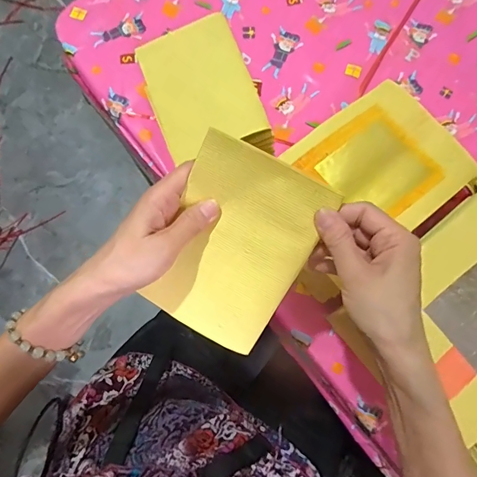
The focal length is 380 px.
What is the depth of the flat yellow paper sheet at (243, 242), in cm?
31.9
